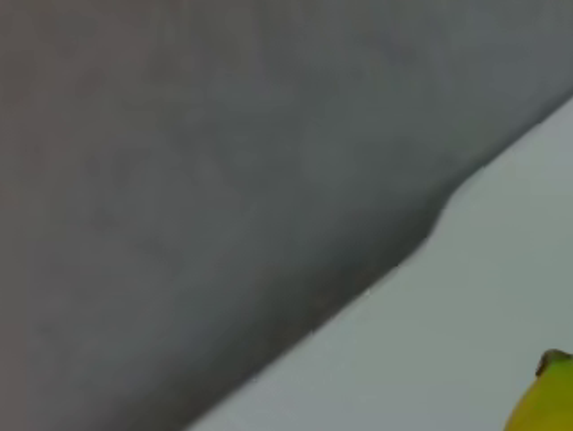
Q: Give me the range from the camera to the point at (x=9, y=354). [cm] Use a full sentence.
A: The point at (x=9, y=354) lies at roughly 53 cm from the camera.
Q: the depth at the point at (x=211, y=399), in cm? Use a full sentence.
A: In camera coordinates, the point at (x=211, y=399) has a depth of 59 cm.
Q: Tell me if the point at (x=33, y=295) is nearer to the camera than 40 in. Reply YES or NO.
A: YES.
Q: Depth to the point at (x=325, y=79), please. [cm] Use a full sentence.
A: The distance from the camera to the point at (x=325, y=79) is 57 cm.
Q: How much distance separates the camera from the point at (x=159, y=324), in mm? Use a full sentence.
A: From the lens, the point at (x=159, y=324) is about 559 mm away.
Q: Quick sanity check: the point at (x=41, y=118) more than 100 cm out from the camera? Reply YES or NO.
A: NO.
